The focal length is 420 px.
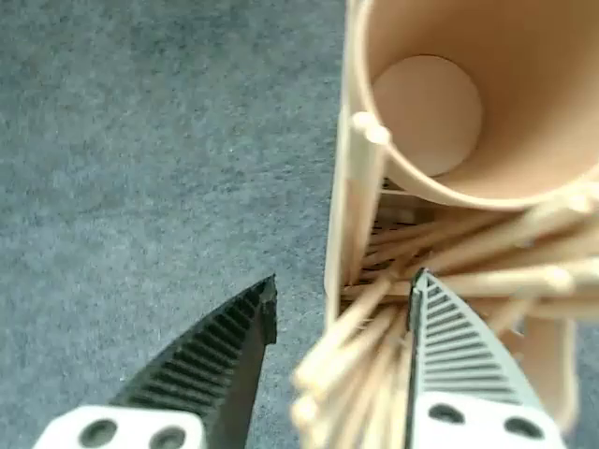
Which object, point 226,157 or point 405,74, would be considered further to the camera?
point 226,157

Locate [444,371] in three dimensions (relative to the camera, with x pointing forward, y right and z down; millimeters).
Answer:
(88, 30, 31)

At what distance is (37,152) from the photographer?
30.2 centimetres

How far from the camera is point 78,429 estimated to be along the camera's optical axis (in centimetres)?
7.2

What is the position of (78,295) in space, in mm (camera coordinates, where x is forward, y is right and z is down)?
(298, -154, 50)

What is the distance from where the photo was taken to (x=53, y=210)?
300 millimetres

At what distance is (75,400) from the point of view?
0.30 m

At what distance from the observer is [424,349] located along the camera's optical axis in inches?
3.74

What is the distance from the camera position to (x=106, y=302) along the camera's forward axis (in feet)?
0.97

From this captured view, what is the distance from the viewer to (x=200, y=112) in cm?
29.1

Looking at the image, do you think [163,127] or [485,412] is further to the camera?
[163,127]

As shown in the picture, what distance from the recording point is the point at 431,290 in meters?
0.12

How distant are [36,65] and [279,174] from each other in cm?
19.4

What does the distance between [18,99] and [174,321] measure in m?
0.20

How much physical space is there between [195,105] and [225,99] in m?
0.02

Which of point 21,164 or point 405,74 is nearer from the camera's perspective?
point 405,74

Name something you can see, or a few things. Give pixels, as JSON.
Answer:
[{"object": "basket wall", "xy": [337, 187]}, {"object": "large cup", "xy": [468, 104]}]

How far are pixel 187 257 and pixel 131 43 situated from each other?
155mm
